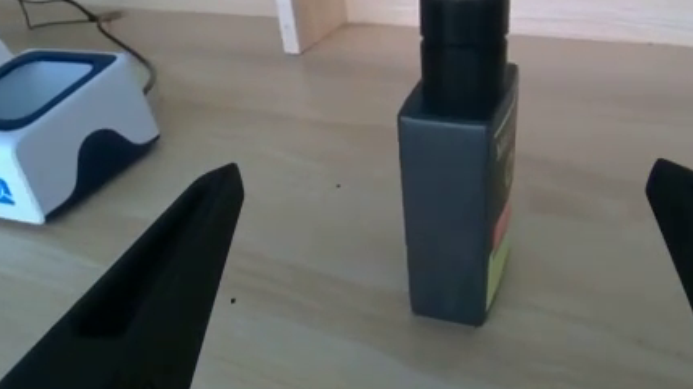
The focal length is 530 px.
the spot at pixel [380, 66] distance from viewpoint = 48.0 centimeters
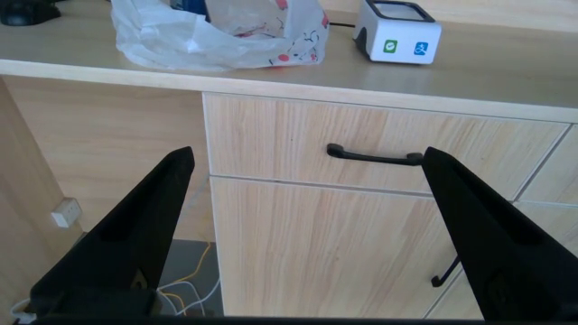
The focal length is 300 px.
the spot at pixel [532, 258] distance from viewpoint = 7.5 centimeters
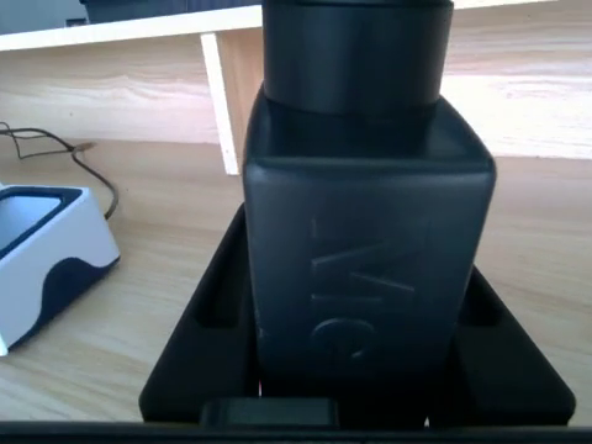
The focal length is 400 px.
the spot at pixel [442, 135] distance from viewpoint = 6.1 centimeters
